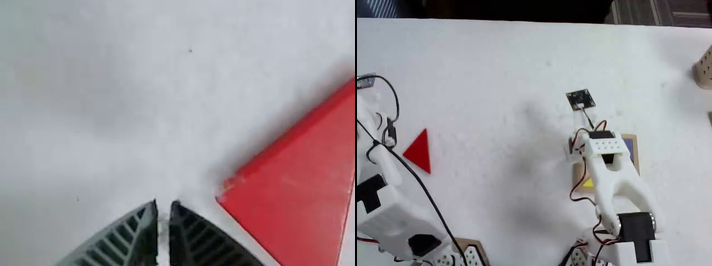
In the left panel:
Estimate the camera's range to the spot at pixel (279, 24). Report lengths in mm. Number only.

134

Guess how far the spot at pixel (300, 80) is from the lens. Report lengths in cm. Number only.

14.0

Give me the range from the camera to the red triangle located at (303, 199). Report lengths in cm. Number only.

15.1

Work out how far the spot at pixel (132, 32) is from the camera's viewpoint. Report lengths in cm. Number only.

13.7

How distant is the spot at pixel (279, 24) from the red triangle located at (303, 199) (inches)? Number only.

2.5

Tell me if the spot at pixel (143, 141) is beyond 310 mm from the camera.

no

